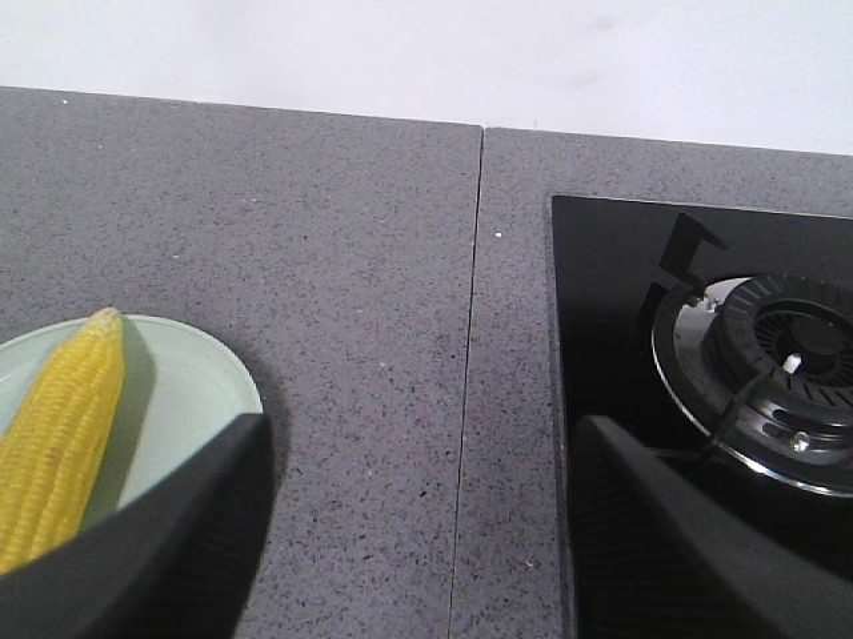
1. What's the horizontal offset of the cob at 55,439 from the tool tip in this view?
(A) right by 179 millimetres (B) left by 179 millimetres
B
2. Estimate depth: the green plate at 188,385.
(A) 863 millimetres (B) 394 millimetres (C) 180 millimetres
B
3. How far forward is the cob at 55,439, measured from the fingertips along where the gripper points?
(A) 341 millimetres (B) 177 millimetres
B
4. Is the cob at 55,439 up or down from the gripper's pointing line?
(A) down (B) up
A
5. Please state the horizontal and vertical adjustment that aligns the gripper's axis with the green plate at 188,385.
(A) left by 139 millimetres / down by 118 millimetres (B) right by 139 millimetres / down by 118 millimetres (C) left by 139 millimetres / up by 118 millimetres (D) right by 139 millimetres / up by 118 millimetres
A
